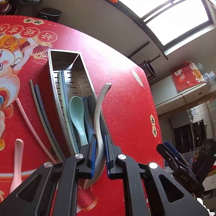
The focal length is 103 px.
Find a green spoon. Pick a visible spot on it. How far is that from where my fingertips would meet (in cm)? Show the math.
Where the fingertips would meet: at (99, 137), depth ≈ 13.1 cm
Green spoon: at (76, 113), depth ≈ 21.6 cm
Forward = object depth - fingertip depth = 21.6 - 13.1 = 8.5 cm
Right of the fingertips ≈ -4.9 cm
Down from the fingertips ≈ -2.9 cm
Straight-line distance = √(forward² + right² + down²) = √(8.5² + (-4.9)² + (-2.9)²) = 10.2 cm
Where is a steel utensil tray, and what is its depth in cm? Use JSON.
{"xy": [66, 55], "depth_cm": 23.3}
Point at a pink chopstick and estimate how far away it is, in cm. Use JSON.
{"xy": [29, 122], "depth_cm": 15.7}
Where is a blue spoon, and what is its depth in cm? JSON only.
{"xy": [86, 114], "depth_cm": 23.4}
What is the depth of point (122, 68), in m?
0.445
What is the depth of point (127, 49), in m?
1.187
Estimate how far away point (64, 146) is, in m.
0.188
